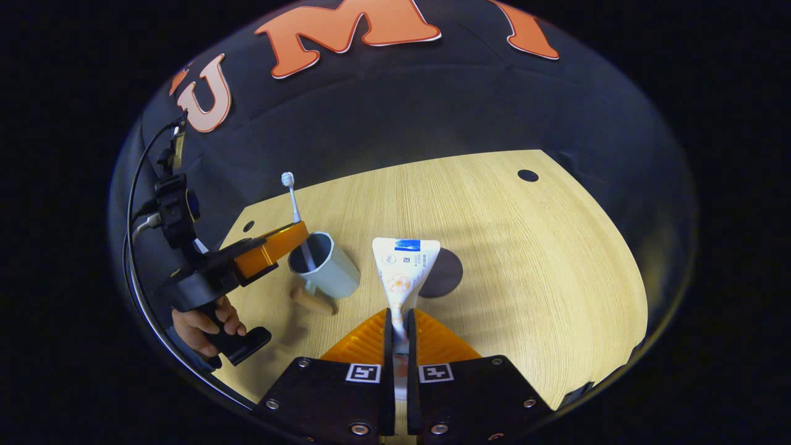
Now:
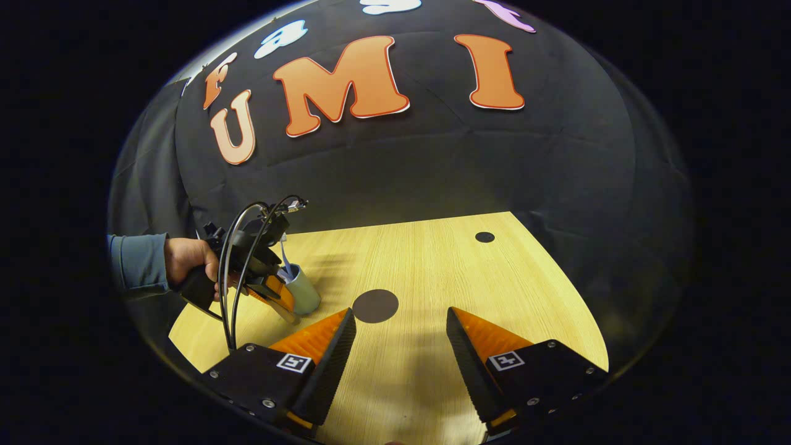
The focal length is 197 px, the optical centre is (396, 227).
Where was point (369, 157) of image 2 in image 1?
[387, 86]
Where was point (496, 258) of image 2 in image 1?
[549, 200]
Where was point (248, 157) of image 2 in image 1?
[223, 118]
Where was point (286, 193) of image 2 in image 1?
[278, 145]
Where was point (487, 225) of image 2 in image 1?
[525, 163]
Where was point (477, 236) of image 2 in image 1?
[519, 174]
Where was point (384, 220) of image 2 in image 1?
[406, 160]
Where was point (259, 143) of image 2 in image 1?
[236, 97]
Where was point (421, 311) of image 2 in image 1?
[491, 268]
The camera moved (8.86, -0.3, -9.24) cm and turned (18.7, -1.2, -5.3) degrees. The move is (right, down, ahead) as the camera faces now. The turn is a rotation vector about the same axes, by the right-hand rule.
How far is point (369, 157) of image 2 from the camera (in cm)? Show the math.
Match in image 1: (387, 86)
Lens distortion: too large to triangulate
Estimated depth ~ 50.8 cm
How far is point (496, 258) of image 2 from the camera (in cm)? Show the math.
Match in image 1: (549, 200)
Lens distortion: too large to triangulate
Estimated depth ~ 39.2 cm
